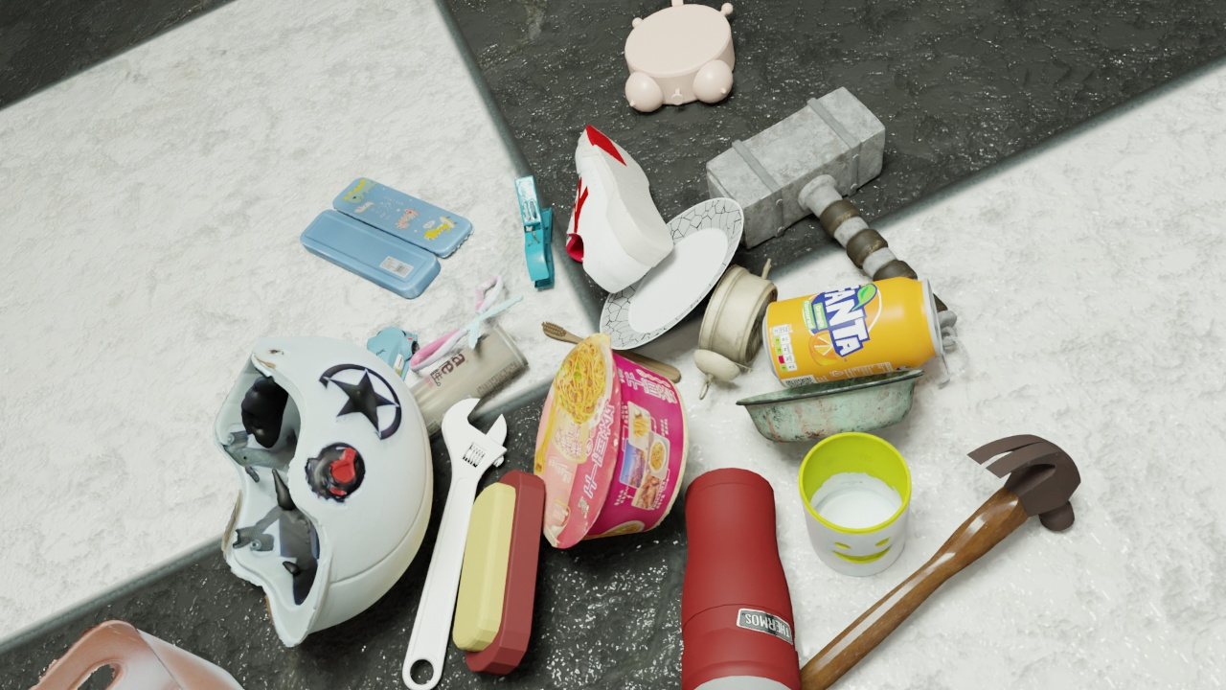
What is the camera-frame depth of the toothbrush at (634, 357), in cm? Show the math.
Edges: (541, 326), (680, 376)
True span across the view ~ 15.1 cm
Apparent span = sqrt((680 - 541)**2 + (376 - 326)**2) = 148 px
Focal length ~ 880 px
Depth = focal length * true span / apparent span = 880 * 15.1 / 148 = 89.8 cm
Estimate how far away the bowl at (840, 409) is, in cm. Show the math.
Edges: (736, 403), (922, 372)
True span across the view ~ 16.0 cm
Apparent span = sqrt((922 - 736)**2 + (403 - 372)**2) = 189 px
Depth = focal length * true span / apparent span = 880 * 16.0 / 189 = 74.5 cm
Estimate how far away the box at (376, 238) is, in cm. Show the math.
Edges: (318, 214), (439, 272)
True span across the view ~ 16.3 cm
Apparent span = sqrt((439 - 318)**2 + (272 - 214)**2) = 134 px
Depth = focal length * true span / apparent span = 880 * 16.3 / 134 = 107.0 cm
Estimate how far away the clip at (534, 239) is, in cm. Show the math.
Edges: (529, 175), (546, 289)
True span across the view ~ 12.9 cm
Apparent span = sqrt((546 - 529)**2 + (289 - 175)**2) = 115 px
Depth = focal length * true span / apparent span = 880 * 12.9 / 115 = 98.7 cm
